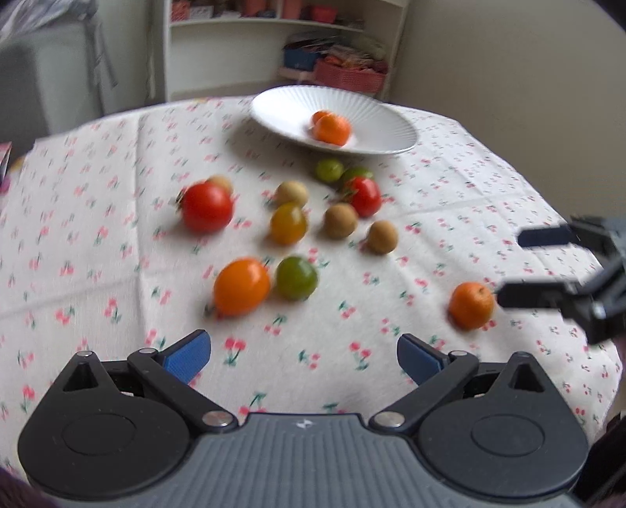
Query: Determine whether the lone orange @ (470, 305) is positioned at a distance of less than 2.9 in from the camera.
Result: Nope
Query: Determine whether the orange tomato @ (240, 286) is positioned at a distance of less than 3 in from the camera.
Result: Nope
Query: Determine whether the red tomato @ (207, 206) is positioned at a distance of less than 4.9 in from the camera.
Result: Nope
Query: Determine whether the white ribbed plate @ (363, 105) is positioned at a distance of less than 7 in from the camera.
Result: Nope
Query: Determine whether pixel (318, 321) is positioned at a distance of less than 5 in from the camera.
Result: Nope
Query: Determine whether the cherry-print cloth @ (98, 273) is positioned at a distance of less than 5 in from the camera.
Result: Nope
